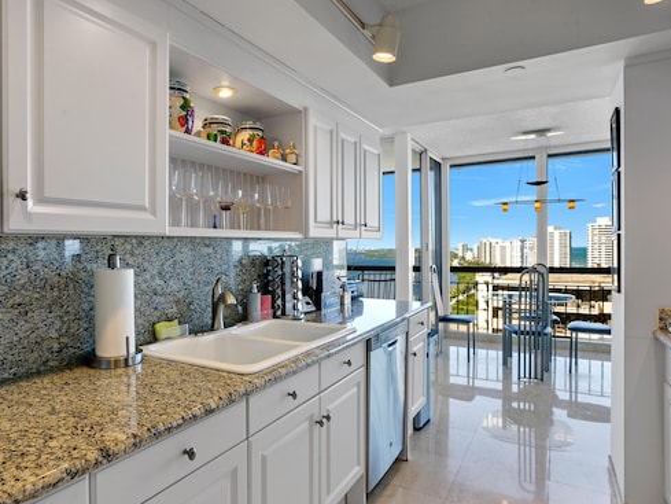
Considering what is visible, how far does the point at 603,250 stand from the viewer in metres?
5.63

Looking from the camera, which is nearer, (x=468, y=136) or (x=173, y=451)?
(x=173, y=451)

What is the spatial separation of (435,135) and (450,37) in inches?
102

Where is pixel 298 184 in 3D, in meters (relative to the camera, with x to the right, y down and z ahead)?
(-0.21, -0.37, 2.41)

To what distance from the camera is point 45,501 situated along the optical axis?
0.78m

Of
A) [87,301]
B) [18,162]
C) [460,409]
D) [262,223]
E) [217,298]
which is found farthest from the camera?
[460,409]

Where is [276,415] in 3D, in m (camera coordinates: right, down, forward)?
(-0.20, 0.55, 1.48)

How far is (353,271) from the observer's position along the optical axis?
5.92 m

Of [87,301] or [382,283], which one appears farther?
[382,283]

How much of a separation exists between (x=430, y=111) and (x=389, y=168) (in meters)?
2.48

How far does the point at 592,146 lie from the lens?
18.1 feet

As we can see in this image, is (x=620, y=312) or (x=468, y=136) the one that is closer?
(x=620, y=312)

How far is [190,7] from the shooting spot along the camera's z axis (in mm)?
1603

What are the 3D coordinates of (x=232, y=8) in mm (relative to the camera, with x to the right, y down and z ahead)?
(-398, -936, 1666)

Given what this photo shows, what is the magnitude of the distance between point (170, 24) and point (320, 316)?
1.67 meters

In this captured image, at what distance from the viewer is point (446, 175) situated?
6185mm

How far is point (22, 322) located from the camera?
1.32 meters

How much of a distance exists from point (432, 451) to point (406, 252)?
1.95 metres

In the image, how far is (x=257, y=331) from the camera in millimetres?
2192

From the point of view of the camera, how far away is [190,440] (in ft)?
3.63

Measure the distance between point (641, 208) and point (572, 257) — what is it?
3751mm

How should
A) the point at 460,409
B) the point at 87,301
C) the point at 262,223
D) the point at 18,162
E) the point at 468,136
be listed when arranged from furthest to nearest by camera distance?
1. the point at 468,136
2. the point at 460,409
3. the point at 262,223
4. the point at 87,301
5. the point at 18,162

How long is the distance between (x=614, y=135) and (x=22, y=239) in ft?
9.27
